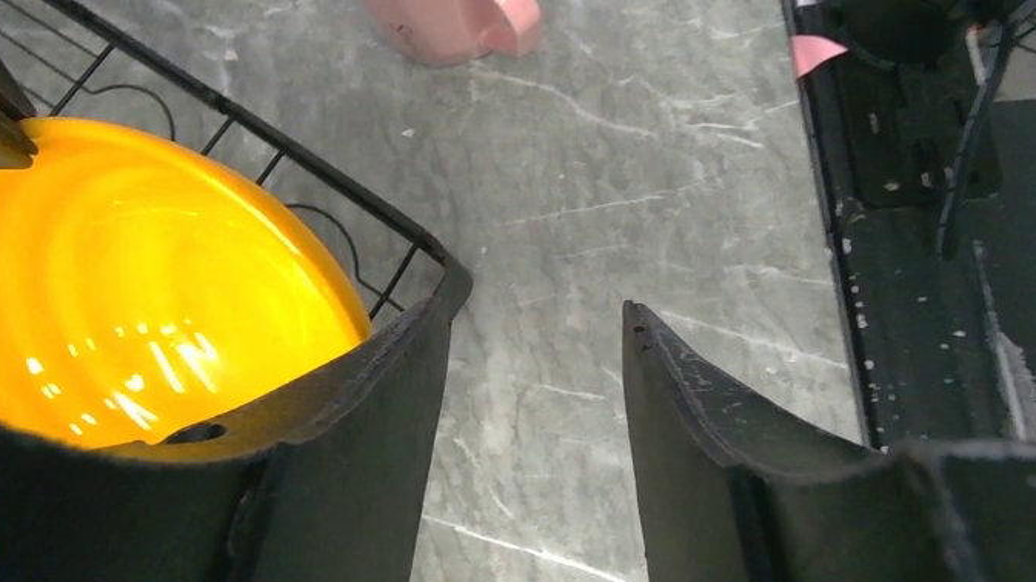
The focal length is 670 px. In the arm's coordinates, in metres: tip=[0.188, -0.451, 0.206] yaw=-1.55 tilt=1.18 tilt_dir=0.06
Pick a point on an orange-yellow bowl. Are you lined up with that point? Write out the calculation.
Orange-yellow bowl: pixel (128, 294)
Where the gripper would land if lowered vertically: (584, 382)
Gap right in the picture ≈ -0.110 m
Gap up in the picture ≈ 0.008 m
Picture right, in the arm's axes = (cos(yaw), sin(yaw)) = (cos(-1.55), sin(-1.55)) = (0.021, -1.000)
Picture up, in the arm's axes = (-sin(yaw), cos(yaw)) = (1.000, 0.021)
Move = gap right × picture right + gap up × picture up = -0.110 × (0.021, -1.000) + 0.008 × (1.000, 0.021) = (0.006, 0.110) m
New position = tip + move = (0.188, -0.451) + (0.006, 0.110) = (0.194, -0.341) m
Length of the move = √(0.006² + 0.110²) = 0.110 m
Lined up (within 0.02 m)? 0.110 ≥ 0.02, so no
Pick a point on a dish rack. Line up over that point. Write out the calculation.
Dish rack: pixel (51, 37)
Where the gripper would land if lowered vertically: (584, 382)
Gap right in the picture ≈ -0.324 m
Gap up in the picture ≈ 0.202 m
Picture right, in the arm's axes = (cos(yaw), sin(yaw)) = (cos(-1.55), sin(-1.55)) = (0.021, -1.000)
Picture up, in the arm's axes = (-sin(yaw), cos(yaw)) = (1.000, 0.021)
Move = gap right × picture right + gap up × picture up = -0.324 × (0.021, -1.000) + 0.202 × (1.000, 0.021) = (0.195, 0.328) m
New position = tip + move = (0.188, -0.451) + (0.195, 0.328) = (0.383, -0.123) m
Length of the move = √(0.195² + 0.328²) = 0.382 m
Already lined up (within 0.02 m)? 0.382 ≥ 0.02, so no
